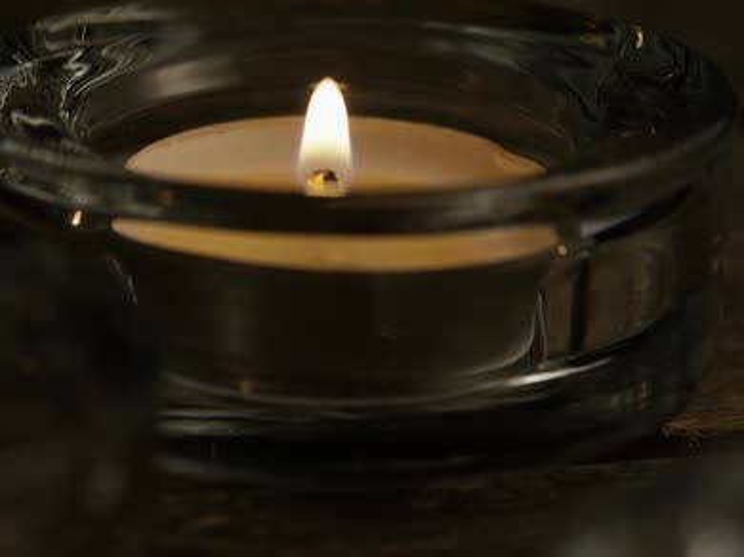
Prompt: Camera distance of the lit tea candle at pixel column 334, row 174?
A: 115 cm
B: 234 cm
C: 57 cm
D: 28 cm
Response: D: 28 cm

Prompt: Estimate the true distance between the candle holder base at pixel column 445, row 424 and the lit tea candle at pixel column 334, row 174. No need to be exact.
Response: 4 cm

Prompt: Please compute the straight-line distance between the surface at column 323, row 18 and the surface at column 460, row 325.
A: 6 cm
B: 10 cm
Response: A: 6 cm

Prompt: What distance is the candle holder base at pixel column 445, row 424 from the camera at?
A: 14 cm
B: 25 cm
C: 44 cm
Response: B: 25 cm

Prompt: Say whether the surface at column 460, row 325 is located less than 52 cm from the camera that shot this.
A: No
B: Yes
Response: B: Yes

Prompt: Depth of the surface at column 521, row 23 from the viewer?
A: 29 cm
B: 56 cm
Response: A: 29 cm

Prompt: what is distance of the surface at column 323, row 18 to the camera
A: 55 cm
B: 30 cm
Response: B: 30 cm

Prompt: Need depth of the surface at column 453, row 168 from the camera.
A: 14 cm
B: 29 cm
Response: B: 29 cm

